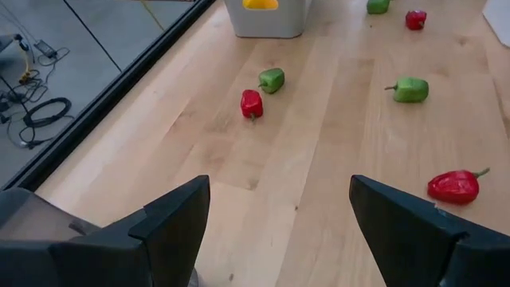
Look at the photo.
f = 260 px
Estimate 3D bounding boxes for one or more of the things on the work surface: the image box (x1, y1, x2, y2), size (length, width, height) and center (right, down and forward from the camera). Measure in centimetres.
1. red pepper: [241, 90, 263, 120], [3.0, 2.5, 2.4], [-0.3, -4.8, 33.1] cm

